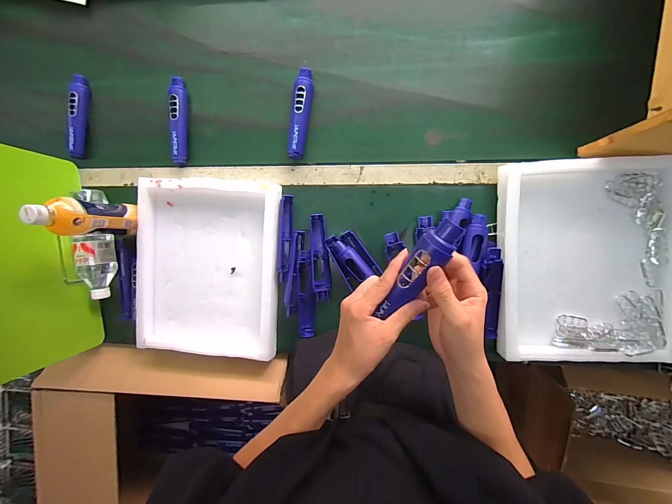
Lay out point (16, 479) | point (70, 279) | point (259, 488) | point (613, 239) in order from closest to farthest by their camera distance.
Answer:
point (259, 488) < point (613, 239) < point (70, 279) < point (16, 479)

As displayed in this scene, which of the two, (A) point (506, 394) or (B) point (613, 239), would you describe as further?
(A) point (506, 394)

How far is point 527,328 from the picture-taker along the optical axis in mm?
547

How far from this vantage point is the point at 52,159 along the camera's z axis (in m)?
0.597

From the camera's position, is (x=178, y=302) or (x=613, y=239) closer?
(x=613, y=239)

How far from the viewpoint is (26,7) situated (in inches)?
24.19

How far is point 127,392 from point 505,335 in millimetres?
777

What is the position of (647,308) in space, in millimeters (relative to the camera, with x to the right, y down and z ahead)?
(542, 99, 528)

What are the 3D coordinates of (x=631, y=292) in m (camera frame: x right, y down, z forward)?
(0.522, 0.072, 0.537)

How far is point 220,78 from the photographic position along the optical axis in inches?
24.63

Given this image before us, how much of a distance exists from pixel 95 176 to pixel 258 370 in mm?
547

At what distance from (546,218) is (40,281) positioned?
3.013ft

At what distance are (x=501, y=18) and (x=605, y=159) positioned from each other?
0.319 meters

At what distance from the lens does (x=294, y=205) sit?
625 millimetres

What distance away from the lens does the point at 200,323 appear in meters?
0.651

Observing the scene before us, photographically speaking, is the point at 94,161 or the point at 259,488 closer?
the point at 259,488

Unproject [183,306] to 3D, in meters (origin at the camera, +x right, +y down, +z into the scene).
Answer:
(-0.328, 0.117, 0.654)

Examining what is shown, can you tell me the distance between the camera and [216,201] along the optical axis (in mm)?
610

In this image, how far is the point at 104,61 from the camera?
2.067 ft

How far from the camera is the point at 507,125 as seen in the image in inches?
22.86

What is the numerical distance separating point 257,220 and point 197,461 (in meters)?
0.392

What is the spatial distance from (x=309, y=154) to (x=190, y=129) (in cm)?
25.3

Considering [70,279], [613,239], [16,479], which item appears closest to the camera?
[613,239]
